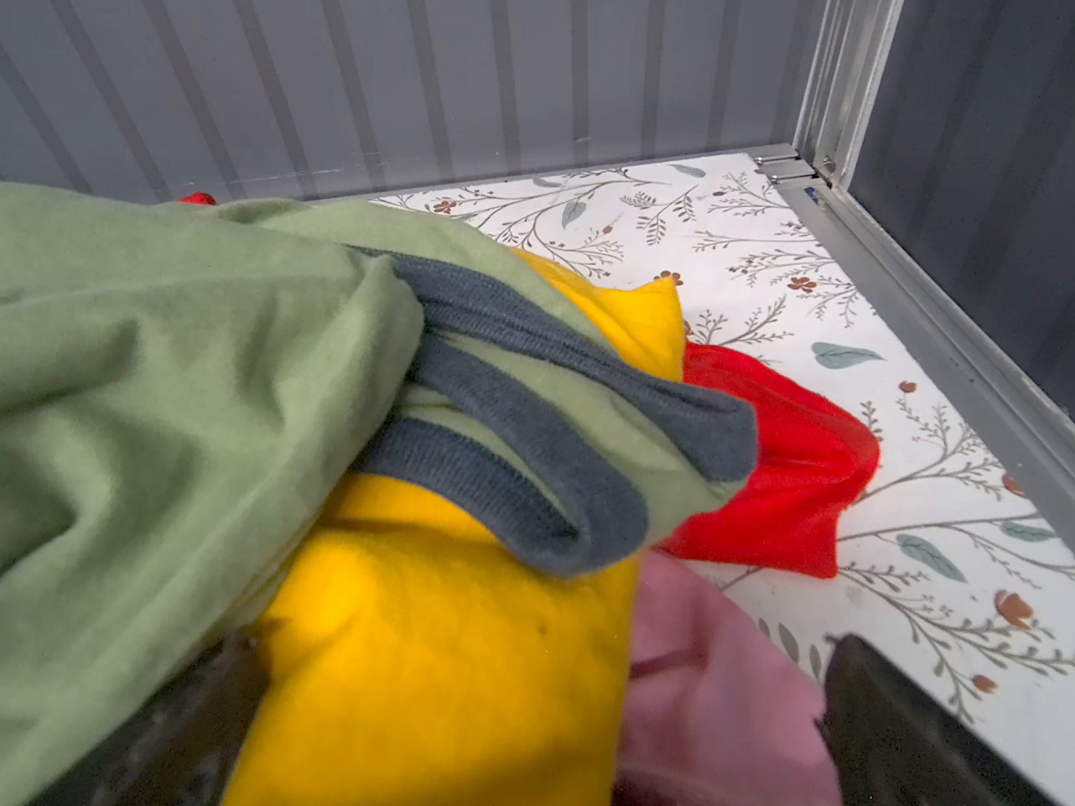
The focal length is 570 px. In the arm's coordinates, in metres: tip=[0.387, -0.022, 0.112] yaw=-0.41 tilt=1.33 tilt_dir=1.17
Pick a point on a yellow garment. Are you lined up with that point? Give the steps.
Yellow garment: pixel (433, 738)
Spot straight below the gripper: (540, 665)
Offset right in the image ≈ -0.016 m
Offset up in the image ≈ -0.011 m
Image right, in the arm's axes = (cos(yaw), sin(yaw)) = (cos(-0.41), sin(-0.41)) = (0.917, -0.399)
Image up, in the arm's axes = (-sin(yaw), cos(yaw)) = (0.399, 0.917)
Move = offset right * image right + offset up * image up = -0.016 * (0.917, -0.399) + (-0.011) * (0.399, 0.917) = (-0.019, -0.004) m
New position = tip + move = (0.387, -0.022) + (-0.019, -0.004) = (0.368, -0.026) m
Length of the move = sqrt((-0.019)^2 + (-0.004)^2) = 0.019 m
Lined up (within 0.02 m)? 0.019 < 0.02, so yes
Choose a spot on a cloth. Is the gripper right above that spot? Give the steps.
Cloth: pixel (773, 528)
Spot straight below the gripper: (540, 665)
Offset right in the image ≈ 0.083 m
Offset up in the image ≈ 0.078 m
Image right, in the arm's axes = (cos(yaw), sin(yaw)) = (cos(-0.41), sin(-0.41)) = (0.917, -0.399)
Image up, in the arm's axes = (-sin(yaw), cos(yaw)) = (0.399, 0.917)
Move = offset right * image right + offset up * image up = 0.083 * (0.917, -0.399) + 0.078 * (0.399, 0.917) = (0.107, 0.038) m
New position = tip + move = (0.387, -0.022) + (0.107, 0.038) = (0.494, 0.016) m
Length of the move = sqrt(0.107^2 + 0.038^2) = 0.114 m
Lined up (within 0.02 m)? 0.114 >= 0.02, so no
